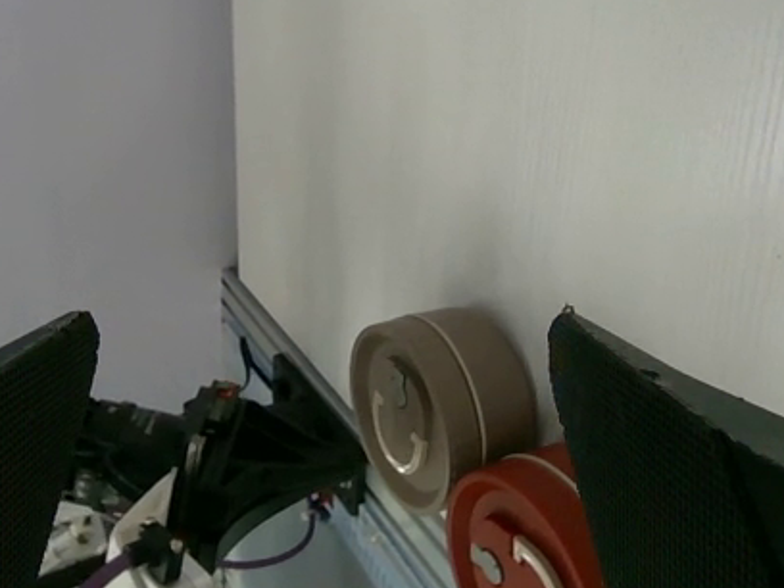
[request] What lateral correction lines the TCP up with the curved handle at (x=410, y=467)?
[reply] Best guess: 0.048 metres right.
[request] The red lid sideways from the fingers: how far?
[reply] I'd say 0.093 metres right.
[request] how far till the fingertips are even with the curved handle at (x=410, y=467)
[reply] Looks like 0.093 metres.
[request] How far ahead, along the approach direction, is the red lid from the gripper fingers?
[reply] Approximately 0.020 metres.
